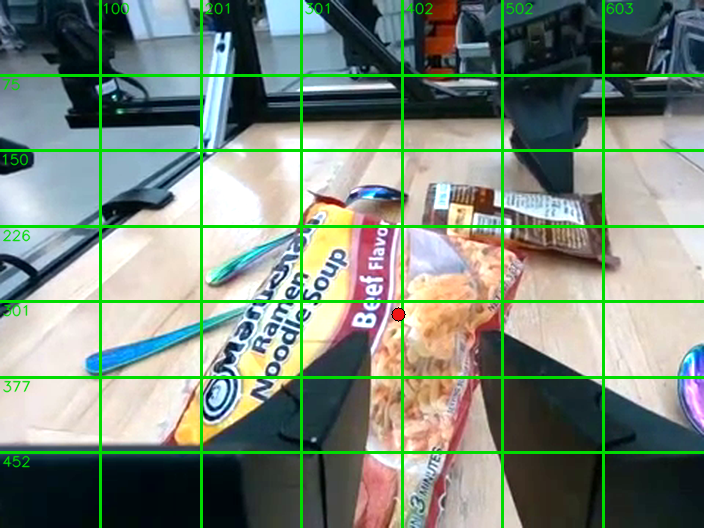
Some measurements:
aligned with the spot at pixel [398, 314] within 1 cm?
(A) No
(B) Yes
A
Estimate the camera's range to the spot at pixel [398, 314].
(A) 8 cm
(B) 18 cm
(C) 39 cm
B
